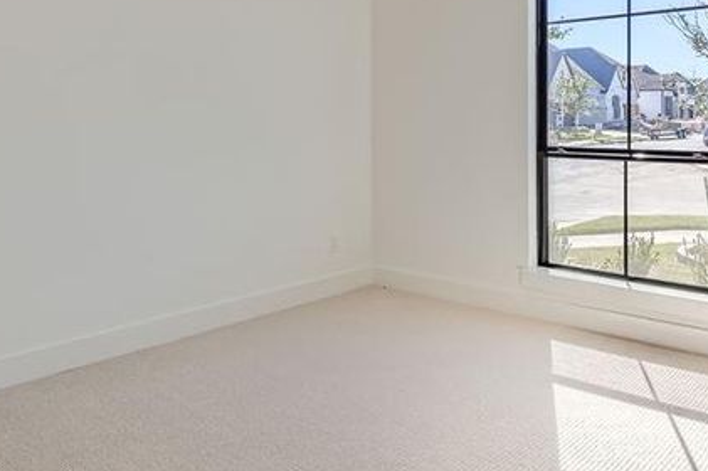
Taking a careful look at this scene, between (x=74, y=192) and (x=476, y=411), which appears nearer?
(x=476, y=411)

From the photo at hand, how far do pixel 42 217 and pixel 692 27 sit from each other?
3.16 meters

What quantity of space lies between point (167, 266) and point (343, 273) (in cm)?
121

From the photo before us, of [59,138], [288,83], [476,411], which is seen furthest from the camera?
[288,83]

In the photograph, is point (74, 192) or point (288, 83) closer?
point (74, 192)

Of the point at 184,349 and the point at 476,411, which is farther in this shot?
the point at 184,349

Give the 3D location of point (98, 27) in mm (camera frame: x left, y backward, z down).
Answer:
(1187, -3288, -1000)

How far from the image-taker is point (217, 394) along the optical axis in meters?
3.02

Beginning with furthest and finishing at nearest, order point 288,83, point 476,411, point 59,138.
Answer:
point 288,83, point 59,138, point 476,411

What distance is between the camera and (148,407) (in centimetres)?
294

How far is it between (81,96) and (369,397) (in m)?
1.90

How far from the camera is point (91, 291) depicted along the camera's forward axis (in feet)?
11.3

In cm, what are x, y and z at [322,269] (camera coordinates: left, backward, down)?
(17, -440, 20)

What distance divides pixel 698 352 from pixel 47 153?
314 centimetres

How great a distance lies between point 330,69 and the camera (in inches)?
168

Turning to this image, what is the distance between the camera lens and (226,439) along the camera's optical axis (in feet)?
8.60

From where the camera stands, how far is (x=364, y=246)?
464cm

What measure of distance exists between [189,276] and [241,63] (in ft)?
3.92

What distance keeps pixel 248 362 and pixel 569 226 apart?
1.82 m

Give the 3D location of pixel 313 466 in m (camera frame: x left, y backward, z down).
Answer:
(0.11, -2.38, 0.74)

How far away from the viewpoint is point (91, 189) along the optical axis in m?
3.39

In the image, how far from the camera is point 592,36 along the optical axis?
11.1 ft

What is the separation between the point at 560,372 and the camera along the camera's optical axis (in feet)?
9.82
